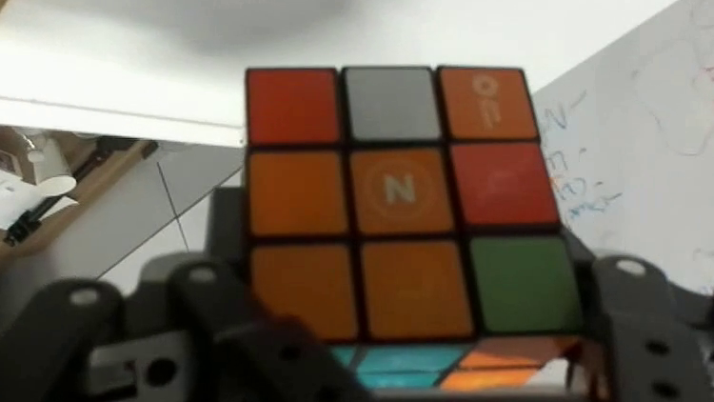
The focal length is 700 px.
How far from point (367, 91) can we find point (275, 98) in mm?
21

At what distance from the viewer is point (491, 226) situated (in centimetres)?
14.3

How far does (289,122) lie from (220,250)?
3.4cm

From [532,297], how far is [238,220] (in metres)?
0.059

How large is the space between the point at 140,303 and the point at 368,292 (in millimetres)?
42

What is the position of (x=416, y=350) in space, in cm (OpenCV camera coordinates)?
(1.0, 2.7, 12.9)

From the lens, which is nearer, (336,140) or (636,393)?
(636,393)

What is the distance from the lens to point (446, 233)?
0.141 meters

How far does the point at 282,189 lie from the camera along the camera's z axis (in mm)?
141

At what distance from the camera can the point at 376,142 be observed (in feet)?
0.493

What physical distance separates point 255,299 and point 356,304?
0.022 metres

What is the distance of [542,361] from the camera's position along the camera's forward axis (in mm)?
142

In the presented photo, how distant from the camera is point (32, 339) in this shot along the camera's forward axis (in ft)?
0.315

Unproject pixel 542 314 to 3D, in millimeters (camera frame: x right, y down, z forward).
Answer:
(34, 21, 134)

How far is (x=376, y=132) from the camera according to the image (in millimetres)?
152

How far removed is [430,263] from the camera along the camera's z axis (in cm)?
13.7

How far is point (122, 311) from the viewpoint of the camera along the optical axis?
112 millimetres

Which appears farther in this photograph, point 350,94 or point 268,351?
point 350,94

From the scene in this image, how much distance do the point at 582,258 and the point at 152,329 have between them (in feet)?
0.271

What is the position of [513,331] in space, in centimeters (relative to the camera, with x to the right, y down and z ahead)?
(2.8, 2.4, 13.2)

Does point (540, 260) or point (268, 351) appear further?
point (540, 260)
